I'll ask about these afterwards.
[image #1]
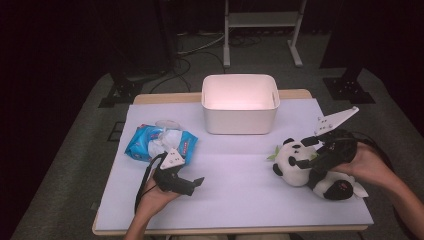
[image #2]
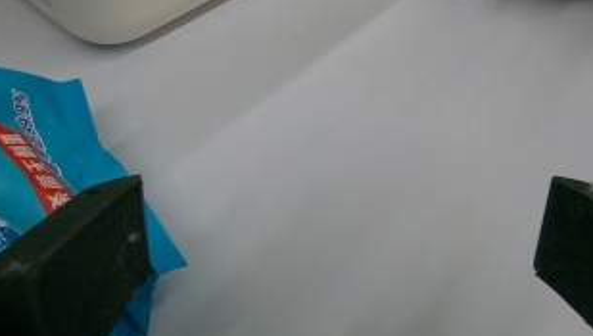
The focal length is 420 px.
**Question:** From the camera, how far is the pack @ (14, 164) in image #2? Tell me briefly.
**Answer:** Looks like 131 mm.

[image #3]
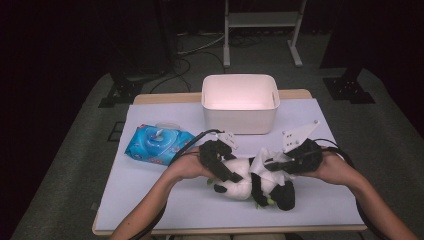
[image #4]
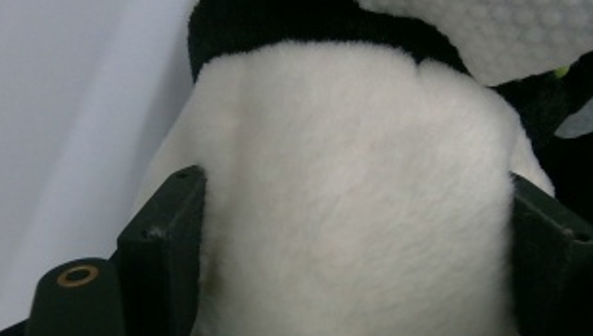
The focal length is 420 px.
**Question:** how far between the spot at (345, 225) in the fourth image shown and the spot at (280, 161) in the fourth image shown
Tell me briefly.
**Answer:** The distance is about 23 mm.

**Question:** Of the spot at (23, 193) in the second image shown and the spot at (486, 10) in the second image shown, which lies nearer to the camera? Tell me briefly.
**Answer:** The spot at (23, 193) in the second image shown, it seems.

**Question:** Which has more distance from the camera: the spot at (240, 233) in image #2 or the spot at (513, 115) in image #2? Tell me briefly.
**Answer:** The farther one is the spot at (513, 115) in image #2.

